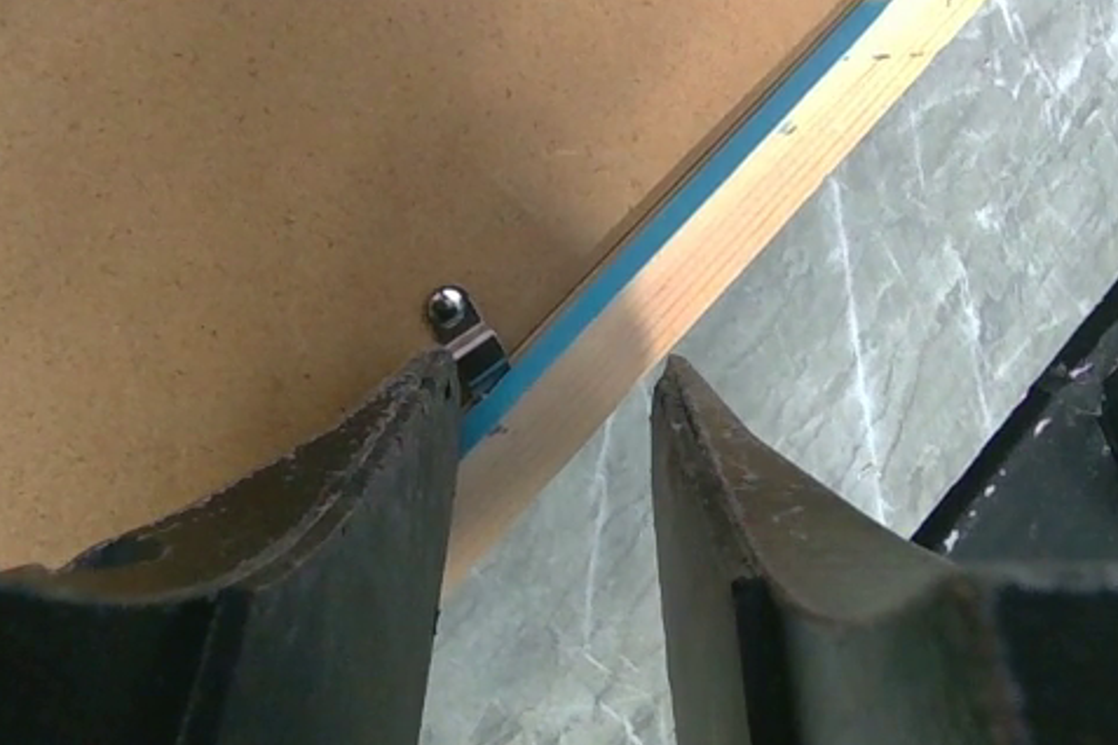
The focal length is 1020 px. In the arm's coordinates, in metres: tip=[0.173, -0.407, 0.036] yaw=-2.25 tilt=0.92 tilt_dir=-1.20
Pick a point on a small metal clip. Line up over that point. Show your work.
Small metal clip: at (455, 322)
Where the gripper would land: (486, 343)
Gap right in the image ≈ -0.006 m
Gap up in the image ≈ 0.004 m
Image right, in the arm's axes = (cos(yaw), sin(yaw)) = (cos(-2.25), sin(-2.25)) = (-0.628, -0.778)
Image up, in the arm's axes = (-sin(yaw), cos(yaw)) = (0.778, -0.628)
Move = gap right × image right + gap up × image up = -0.006 × (-0.628, -0.778) + 0.004 × (0.778, -0.628) = (0.007, 0.002) m
New position = tip + move = (0.173, -0.407) + (0.007, 0.002) = (0.180, -0.405) m
Distance to move = √(0.007² + 0.002²) = 0.007 m
Lined up to begin with (within 0.02 m)? 0.007 < 0.02, so yes
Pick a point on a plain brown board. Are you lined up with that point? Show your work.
Plain brown board: at (200, 12)
Where the gripper would land: (486, 343)
Gap right in the image ≈ -0.044 m
Gap up in the image ≈ 0.051 m
Image right, in the arm's axes = (cos(yaw), sin(yaw)) = (cos(-2.25), sin(-2.25)) = (-0.628, -0.778)
Image up, in the arm's axes = (-sin(yaw), cos(yaw)) = (0.778, -0.628)
Move = gap right × image right + gap up × image up = -0.044 × (-0.628, -0.778) + 0.051 × (0.778, -0.628) = (0.067, 0.002) m
New position = tip + move = (0.173, -0.407) + (0.067, 0.002) = (0.240, -0.405) m
Distance to move = √(0.067² + 0.002²) = 0.067 m
Lined up (within 0.02 m)? 0.067 ≥ 0.02, so no
